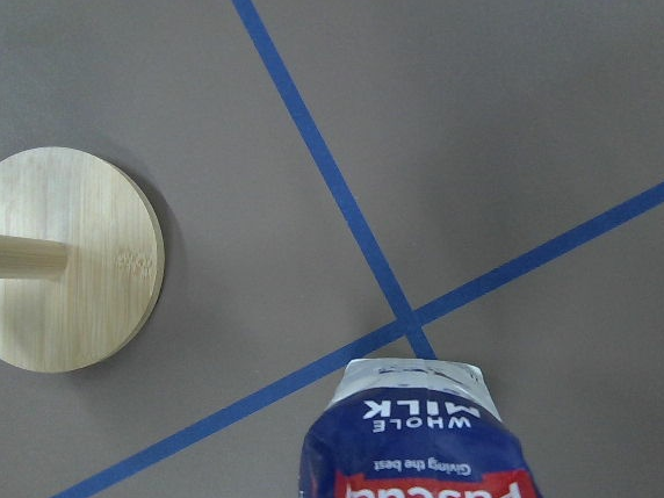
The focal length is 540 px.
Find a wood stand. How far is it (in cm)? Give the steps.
Pixel: (69, 273)
Edges: (82, 152), (82, 367)
Apparent span = 367 - 152 = 215 px
Physical span ≈ 12.0 cm
Depth = focal length × physical span / apparent span = 540 × 12.0 / 215 = 30.1 cm
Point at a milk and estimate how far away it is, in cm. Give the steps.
Pixel: (424, 475)
Edges: (301, 456), (524, 456)
Apparent span = 524 - 301 = 223 px
Physical span ≈ 6.8 cm
Depth = focal length × physical span / apparent span = 540 × 6.8 / 223 = 16.5 cm
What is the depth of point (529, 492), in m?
0.147
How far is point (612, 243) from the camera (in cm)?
29.5
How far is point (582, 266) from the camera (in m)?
0.296
